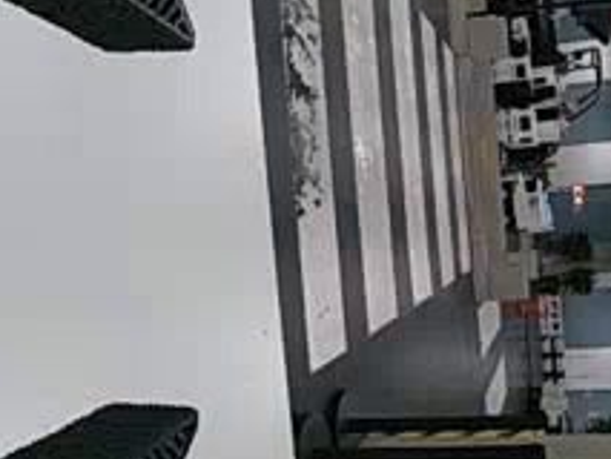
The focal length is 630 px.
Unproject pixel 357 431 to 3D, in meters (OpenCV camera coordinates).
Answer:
(0.228, 0.874, 2.702)

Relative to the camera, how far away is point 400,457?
221.0cm

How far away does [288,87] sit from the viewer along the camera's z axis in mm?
2494

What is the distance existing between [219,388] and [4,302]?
0.210m

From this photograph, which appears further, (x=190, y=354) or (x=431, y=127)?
(x=431, y=127)

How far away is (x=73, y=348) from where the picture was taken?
0.392 meters

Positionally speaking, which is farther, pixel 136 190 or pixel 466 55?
pixel 466 55

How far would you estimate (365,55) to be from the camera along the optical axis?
3442 mm

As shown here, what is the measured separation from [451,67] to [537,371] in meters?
7.549

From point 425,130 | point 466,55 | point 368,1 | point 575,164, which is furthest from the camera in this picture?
point 575,164

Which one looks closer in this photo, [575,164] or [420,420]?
[420,420]

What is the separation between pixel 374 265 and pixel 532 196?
622.1cm

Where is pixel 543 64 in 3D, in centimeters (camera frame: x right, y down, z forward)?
(374.1, -262.0, 932.6)

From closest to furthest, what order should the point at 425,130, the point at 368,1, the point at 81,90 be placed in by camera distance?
the point at 81,90 < the point at 368,1 < the point at 425,130

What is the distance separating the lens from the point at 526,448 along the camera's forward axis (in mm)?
2041

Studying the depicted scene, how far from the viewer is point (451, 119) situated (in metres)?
5.787

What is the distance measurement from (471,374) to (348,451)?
150.29 inches

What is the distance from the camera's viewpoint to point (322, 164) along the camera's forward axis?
108.95 inches

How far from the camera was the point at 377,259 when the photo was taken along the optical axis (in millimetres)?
3393

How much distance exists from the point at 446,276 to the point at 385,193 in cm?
168.0

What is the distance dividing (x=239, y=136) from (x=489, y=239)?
6.463 m

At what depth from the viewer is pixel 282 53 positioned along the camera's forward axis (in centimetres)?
248.2

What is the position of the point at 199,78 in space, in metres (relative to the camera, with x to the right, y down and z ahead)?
(-0.083, -0.123, 0.532)
